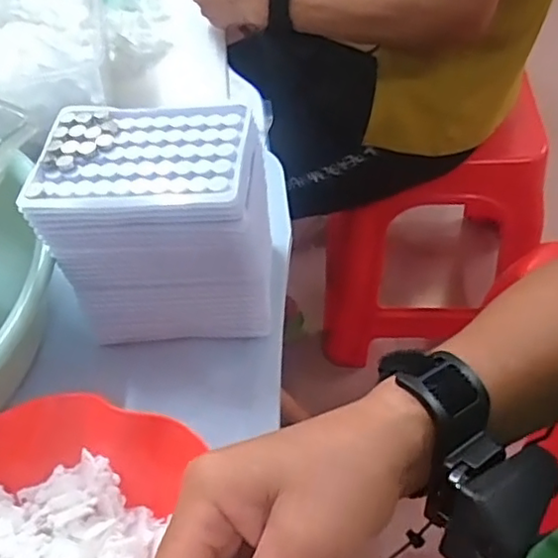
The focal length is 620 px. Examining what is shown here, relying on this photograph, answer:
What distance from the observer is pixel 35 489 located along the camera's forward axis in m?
0.373

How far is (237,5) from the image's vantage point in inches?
28.47

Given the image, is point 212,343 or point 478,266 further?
point 478,266

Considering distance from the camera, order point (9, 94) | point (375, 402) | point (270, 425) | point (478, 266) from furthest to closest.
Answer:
1. point (478, 266)
2. point (9, 94)
3. point (270, 425)
4. point (375, 402)

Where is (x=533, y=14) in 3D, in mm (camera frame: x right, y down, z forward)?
(302, -314, 733)

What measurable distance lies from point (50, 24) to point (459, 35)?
0.426 meters

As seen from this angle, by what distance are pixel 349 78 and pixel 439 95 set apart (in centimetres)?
11.6

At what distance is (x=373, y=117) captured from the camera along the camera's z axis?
766 mm

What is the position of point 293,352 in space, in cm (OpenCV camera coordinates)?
(2.9, 14.5, 123.6)

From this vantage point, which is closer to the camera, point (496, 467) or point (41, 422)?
point (496, 467)

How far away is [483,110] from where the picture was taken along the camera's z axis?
77.3 centimetres

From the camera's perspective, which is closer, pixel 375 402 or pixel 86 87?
pixel 375 402

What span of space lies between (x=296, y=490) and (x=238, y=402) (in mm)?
217

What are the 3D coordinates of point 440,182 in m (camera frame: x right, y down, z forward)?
(0.239, -0.142, 0.920)

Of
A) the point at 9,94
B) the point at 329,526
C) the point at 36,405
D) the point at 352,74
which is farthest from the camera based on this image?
the point at 352,74

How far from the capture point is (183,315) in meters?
0.435

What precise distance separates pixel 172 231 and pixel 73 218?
5.8 cm

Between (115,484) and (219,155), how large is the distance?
0.202m

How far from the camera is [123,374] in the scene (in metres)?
0.453

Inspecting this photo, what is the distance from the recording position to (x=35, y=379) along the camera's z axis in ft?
1.473

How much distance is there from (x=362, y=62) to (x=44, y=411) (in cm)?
58.2

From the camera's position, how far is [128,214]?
35.7cm

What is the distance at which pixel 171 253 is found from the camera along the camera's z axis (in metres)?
0.383
